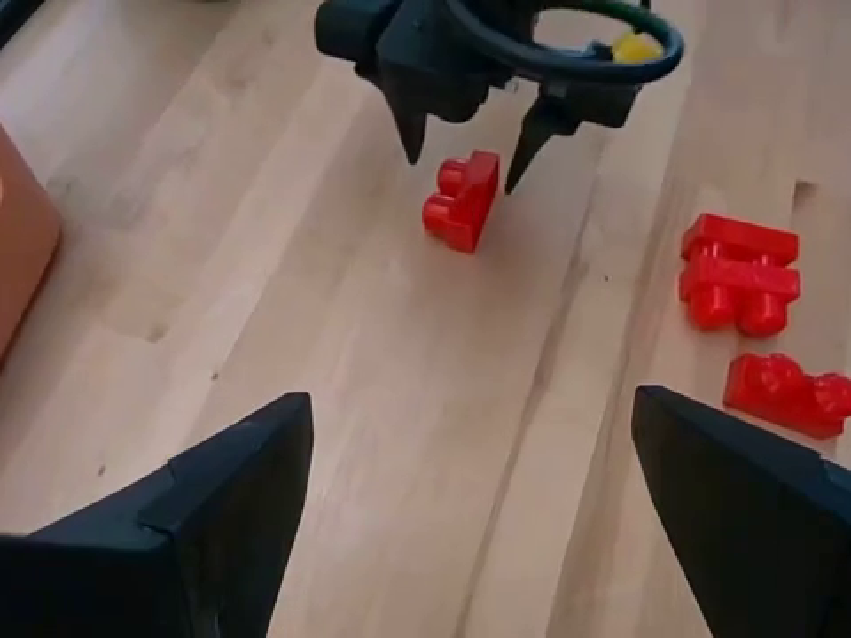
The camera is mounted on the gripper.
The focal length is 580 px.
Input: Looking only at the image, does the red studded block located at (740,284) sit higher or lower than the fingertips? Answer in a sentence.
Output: The red studded block located at (740,284) is higher in the image.
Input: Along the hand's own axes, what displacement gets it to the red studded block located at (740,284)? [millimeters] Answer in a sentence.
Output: It's 195 millimetres to the right, 43 millimetres down and 250 millimetres forward.
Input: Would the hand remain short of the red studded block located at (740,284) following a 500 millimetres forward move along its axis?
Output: No.
